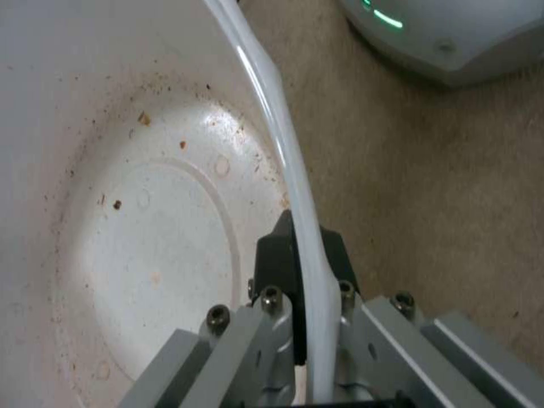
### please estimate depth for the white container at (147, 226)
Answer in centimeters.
19.4

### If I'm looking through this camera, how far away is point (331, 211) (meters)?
0.707

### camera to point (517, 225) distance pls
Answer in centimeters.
55.2

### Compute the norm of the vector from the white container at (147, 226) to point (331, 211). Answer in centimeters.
56.6

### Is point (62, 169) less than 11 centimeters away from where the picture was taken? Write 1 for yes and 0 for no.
0

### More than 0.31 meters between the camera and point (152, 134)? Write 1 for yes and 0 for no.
0

